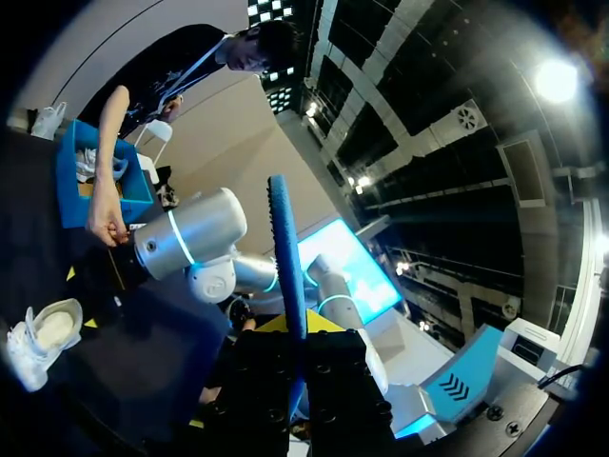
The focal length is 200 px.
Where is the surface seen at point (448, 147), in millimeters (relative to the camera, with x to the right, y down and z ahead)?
(3553, -2095, 3625)

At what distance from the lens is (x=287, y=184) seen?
7.757 feet

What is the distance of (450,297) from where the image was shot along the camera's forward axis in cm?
556.8

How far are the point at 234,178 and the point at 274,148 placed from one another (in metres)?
0.643

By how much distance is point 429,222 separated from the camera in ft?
17.959

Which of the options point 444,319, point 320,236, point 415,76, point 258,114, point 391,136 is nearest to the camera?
point 320,236

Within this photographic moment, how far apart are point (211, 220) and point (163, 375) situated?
512 mm

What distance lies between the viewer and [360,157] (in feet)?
22.514

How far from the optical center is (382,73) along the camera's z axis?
12.510 ft

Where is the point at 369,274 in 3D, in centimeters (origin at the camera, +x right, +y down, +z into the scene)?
(58.4, 36.2, 166.8)

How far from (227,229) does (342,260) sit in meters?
1.609

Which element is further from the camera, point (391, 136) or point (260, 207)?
point (391, 136)

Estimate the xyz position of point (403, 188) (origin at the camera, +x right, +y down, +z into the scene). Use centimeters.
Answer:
(332.1, -144.8, 592.3)

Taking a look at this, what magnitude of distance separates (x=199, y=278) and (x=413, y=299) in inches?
352.78

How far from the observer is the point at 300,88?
6.804 metres

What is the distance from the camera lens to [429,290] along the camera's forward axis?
261.76 inches

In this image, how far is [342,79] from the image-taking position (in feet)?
16.743

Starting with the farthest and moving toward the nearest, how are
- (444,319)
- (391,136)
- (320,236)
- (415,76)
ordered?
1. (444,319)
2. (391,136)
3. (415,76)
4. (320,236)

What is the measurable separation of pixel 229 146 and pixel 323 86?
5.940 metres

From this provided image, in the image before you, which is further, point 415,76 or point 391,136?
point 391,136

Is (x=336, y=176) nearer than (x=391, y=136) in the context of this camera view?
No

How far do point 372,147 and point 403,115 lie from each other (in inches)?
74.77

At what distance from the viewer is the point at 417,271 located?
7.045m
